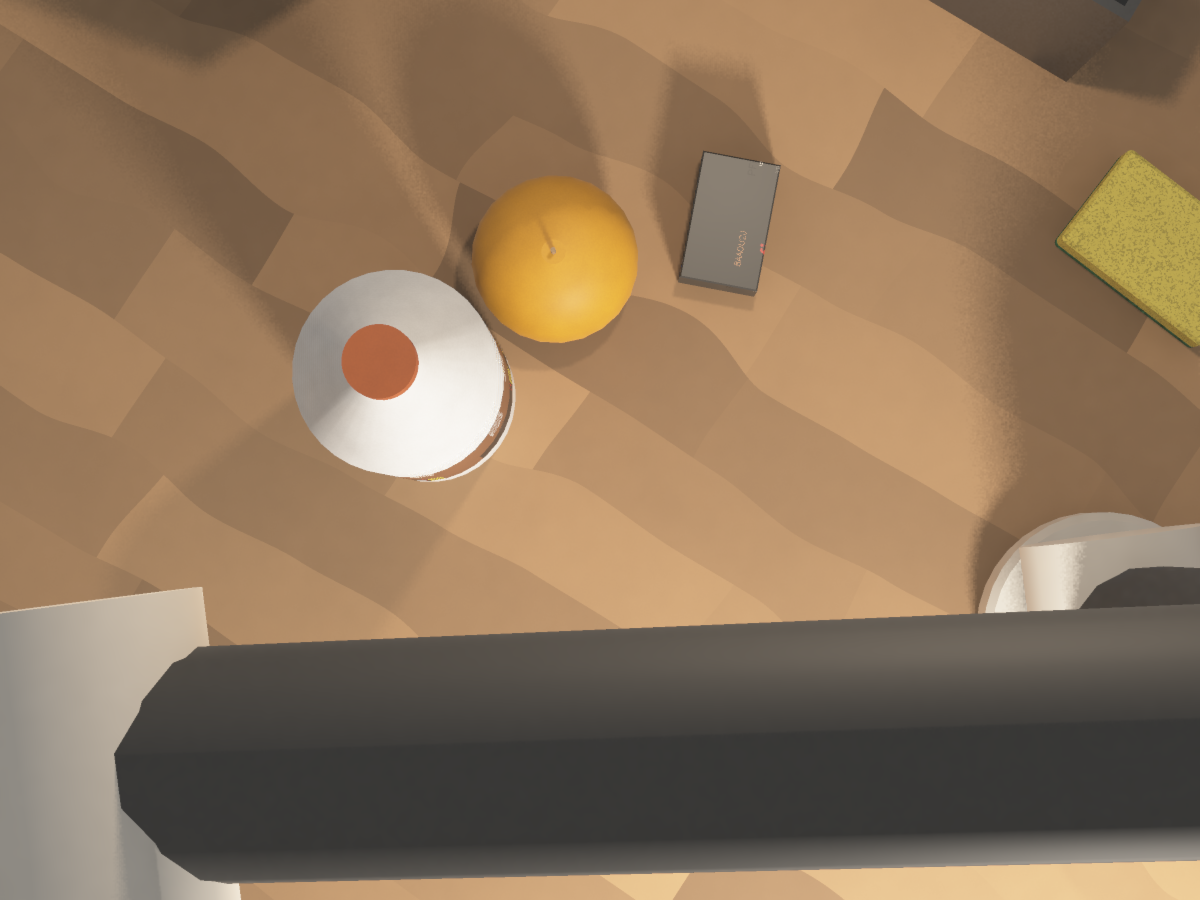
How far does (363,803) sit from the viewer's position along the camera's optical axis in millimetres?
778

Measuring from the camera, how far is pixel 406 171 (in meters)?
1.407

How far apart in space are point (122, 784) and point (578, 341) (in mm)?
644

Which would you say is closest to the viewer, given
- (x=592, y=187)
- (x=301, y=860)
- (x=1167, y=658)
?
(x=1167, y=658)

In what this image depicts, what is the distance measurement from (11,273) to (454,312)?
1.144 ft

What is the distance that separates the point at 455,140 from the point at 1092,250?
0.330m

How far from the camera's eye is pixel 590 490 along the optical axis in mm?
1403

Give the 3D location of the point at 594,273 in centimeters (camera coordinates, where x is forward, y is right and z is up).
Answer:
(133.3, -0.3, 8.6)

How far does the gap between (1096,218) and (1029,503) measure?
0.149 meters

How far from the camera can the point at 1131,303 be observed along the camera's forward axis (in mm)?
1401

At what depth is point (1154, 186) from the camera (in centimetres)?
137.9

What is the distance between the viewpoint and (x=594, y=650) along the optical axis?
0.782m

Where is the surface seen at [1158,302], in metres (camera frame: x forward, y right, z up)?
(1.377, 0.282, 0.074)

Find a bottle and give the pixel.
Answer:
(403, 378)

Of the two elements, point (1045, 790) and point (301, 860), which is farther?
point (301, 860)

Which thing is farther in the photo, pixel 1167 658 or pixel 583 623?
pixel 583 623

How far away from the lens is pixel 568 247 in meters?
1.329

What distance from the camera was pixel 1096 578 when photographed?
126.4 cm
